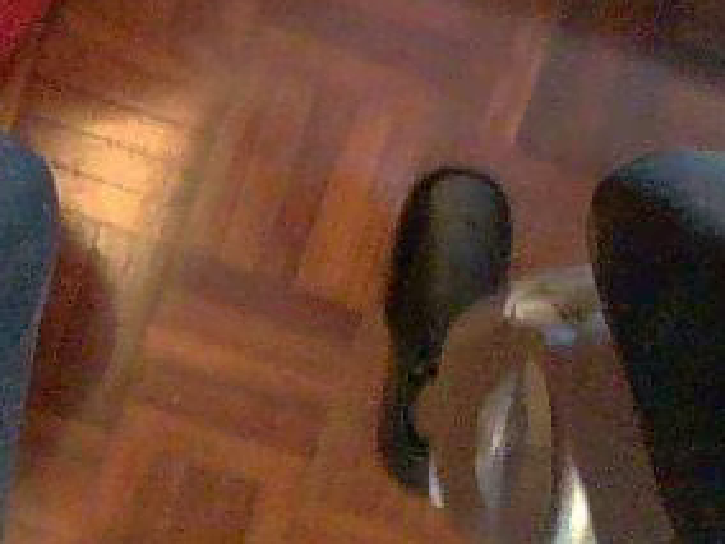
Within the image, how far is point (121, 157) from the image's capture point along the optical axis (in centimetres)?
63.5

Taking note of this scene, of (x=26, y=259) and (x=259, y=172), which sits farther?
(x=259, y=172)

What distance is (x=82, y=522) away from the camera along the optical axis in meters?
0.672

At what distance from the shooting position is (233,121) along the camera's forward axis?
633 millimetres

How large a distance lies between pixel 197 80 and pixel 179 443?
0.759ft

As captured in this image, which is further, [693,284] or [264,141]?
[264,141]

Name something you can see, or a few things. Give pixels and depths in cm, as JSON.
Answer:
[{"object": "parquet floor", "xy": [271, 192], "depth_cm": 64.3}]

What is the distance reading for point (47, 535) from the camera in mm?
673

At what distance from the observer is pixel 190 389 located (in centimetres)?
66.0

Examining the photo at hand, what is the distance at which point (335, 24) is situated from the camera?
62.6cm

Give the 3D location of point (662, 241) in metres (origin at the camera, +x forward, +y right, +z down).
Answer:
(0.093, 0.026, -0.003)

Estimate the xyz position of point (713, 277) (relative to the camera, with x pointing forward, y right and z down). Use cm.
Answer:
(8.4, 2.7, 0.0)

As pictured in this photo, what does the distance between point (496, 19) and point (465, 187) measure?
0.106 meters

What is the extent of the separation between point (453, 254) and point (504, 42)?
136mm

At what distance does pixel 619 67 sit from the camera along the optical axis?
2.103 ft

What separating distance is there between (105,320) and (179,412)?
7.5 cm

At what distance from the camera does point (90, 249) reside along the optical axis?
0.642 m

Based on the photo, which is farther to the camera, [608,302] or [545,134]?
[545,134]
